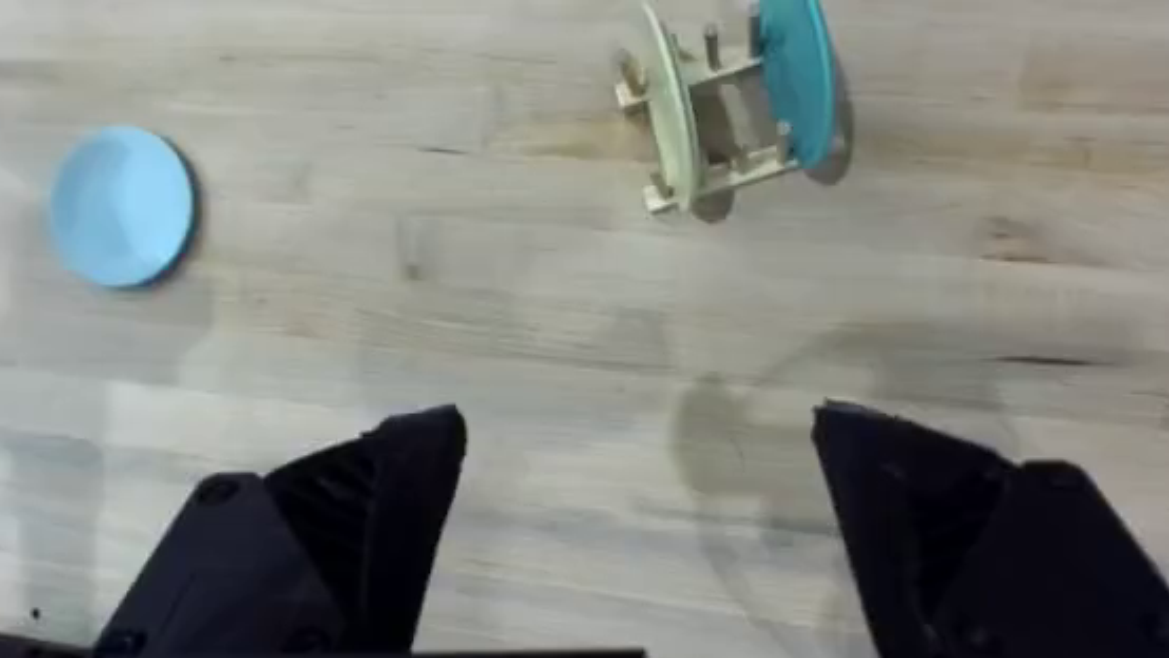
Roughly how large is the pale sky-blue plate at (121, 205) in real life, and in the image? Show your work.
Physical size ≈ 11.5 cm
Edges: (125, 127), (125, 287)
Apparent size = 287 − 127 = 160 px
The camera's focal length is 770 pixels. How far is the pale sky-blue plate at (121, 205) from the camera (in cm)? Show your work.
Depth = focal length × physical size ÷ apparent size = 770 × 11.5 ÷ 160 = 55.3 cm
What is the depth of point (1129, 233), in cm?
45.4
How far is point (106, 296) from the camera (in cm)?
56.2
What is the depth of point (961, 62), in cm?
47.0
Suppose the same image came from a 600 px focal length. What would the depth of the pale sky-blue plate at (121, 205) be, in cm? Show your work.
Depth = focal length × physical size ÷ apparent size = 600 × 11.5 ÷ 160 = 43.1 cm
